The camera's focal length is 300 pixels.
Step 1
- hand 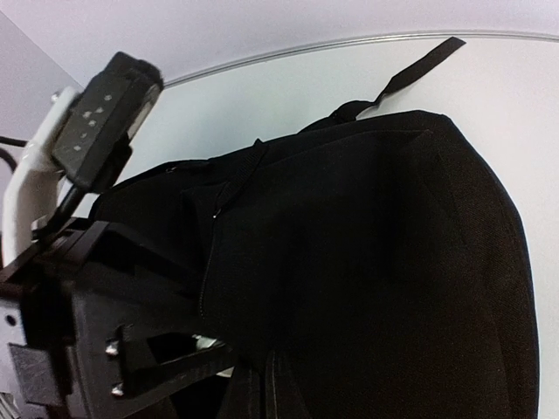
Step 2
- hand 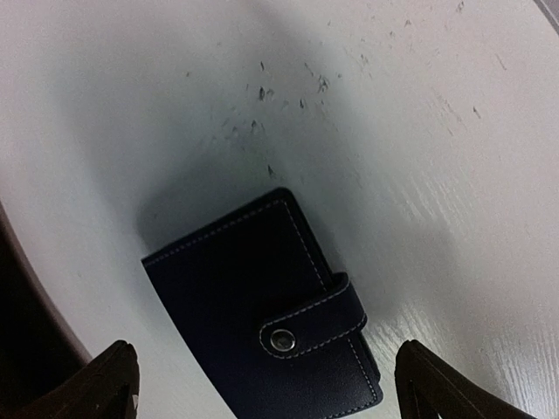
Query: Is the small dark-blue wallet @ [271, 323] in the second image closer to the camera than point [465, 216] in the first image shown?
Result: yes
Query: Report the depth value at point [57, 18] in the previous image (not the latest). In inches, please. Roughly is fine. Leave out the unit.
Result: 16
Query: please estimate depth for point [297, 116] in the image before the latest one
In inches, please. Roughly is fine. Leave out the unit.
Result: 15
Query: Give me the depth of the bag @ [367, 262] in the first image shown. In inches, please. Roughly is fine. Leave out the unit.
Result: 6
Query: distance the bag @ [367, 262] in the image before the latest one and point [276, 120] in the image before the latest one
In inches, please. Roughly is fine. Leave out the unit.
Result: 11
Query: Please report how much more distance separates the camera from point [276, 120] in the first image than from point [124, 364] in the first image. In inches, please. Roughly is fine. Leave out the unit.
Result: 11
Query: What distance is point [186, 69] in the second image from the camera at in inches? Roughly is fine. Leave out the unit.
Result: 5
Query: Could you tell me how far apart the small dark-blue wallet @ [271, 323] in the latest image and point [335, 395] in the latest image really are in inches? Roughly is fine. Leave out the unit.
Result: 2
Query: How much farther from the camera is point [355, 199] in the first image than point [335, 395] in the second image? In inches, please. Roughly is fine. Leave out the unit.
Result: 2
